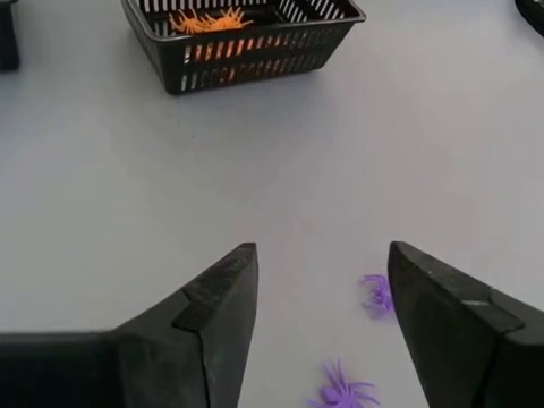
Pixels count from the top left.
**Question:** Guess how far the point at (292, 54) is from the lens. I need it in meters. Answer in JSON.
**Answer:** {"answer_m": 0.262}

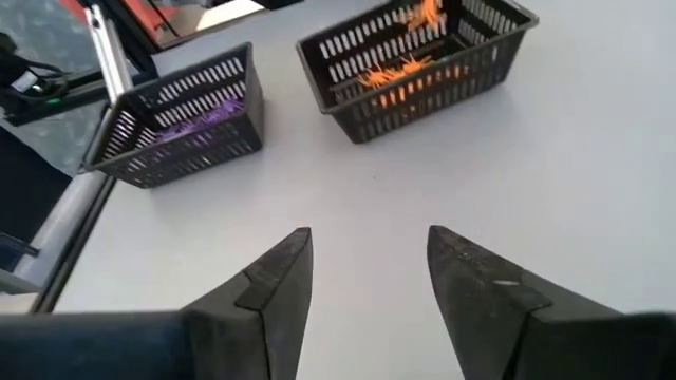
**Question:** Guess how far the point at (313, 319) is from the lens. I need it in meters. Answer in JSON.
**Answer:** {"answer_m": 0.209}

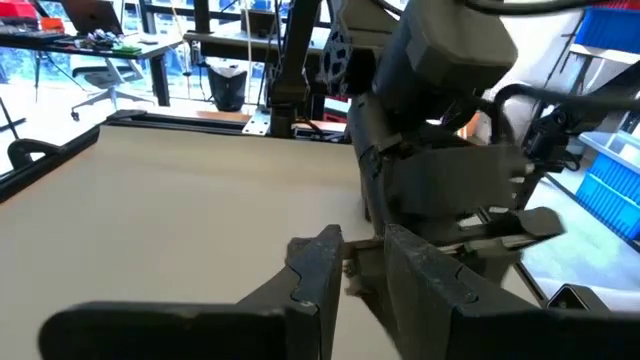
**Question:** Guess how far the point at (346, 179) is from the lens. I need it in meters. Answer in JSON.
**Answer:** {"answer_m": 0.611}

